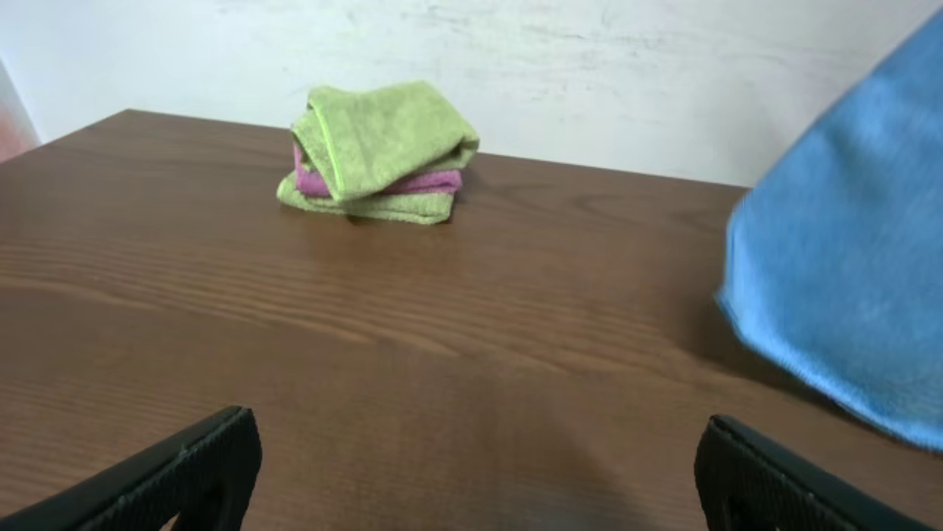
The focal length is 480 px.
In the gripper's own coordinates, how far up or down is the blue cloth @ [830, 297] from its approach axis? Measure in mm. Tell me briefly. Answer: You'd move 64 mm down.
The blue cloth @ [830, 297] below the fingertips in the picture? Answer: No.
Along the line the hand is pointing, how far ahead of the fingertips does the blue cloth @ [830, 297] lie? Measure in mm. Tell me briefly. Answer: 167 mm or so.
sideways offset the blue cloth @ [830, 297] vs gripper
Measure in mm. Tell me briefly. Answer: My estimate is 204 mm to the right.
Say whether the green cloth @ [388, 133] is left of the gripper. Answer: Yes
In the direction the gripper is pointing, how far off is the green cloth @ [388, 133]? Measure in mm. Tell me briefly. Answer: The green cloth @ [388, 133]: 386 mm.
